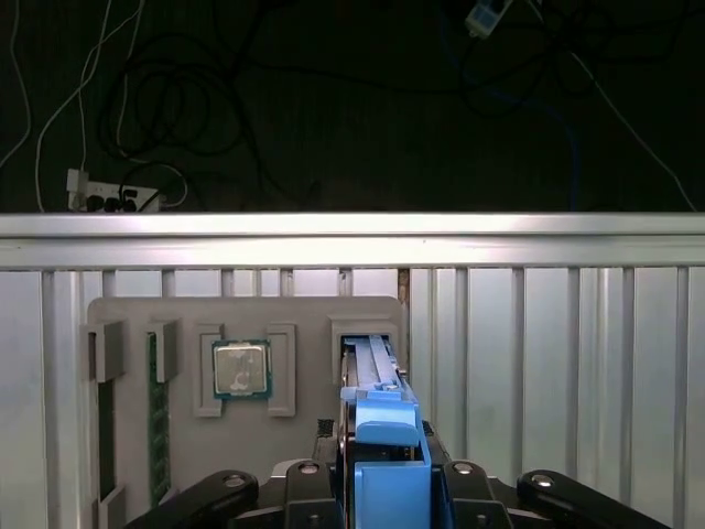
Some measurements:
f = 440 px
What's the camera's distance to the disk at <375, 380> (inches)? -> about 7.0 inches
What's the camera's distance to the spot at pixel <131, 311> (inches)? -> about 11.1 inches
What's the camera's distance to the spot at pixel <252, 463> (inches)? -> about 11.3 inches
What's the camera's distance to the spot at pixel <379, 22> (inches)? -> about 43.9 inches
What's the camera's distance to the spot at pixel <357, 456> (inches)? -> about 5.1 inches
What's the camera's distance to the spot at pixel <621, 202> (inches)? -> about 45.8 inches
